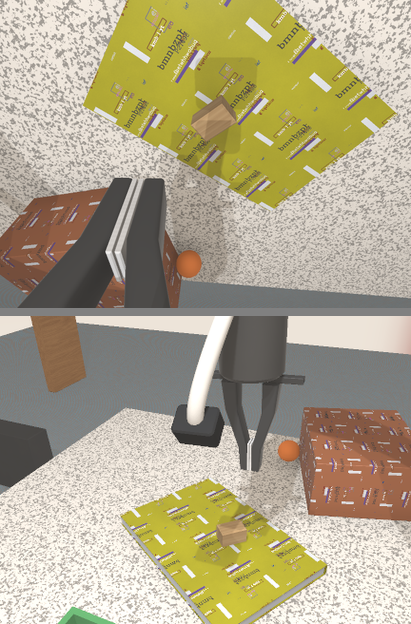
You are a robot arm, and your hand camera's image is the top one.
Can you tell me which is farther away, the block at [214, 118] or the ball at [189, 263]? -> I think the ball.
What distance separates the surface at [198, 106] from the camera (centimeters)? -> It's about 22.6 cm away.
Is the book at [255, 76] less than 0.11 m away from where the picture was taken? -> nope
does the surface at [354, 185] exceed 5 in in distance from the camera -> yep
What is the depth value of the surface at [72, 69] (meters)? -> That's 0.228 m.
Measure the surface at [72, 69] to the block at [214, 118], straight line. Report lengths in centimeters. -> Estimated: 14.5 cm.
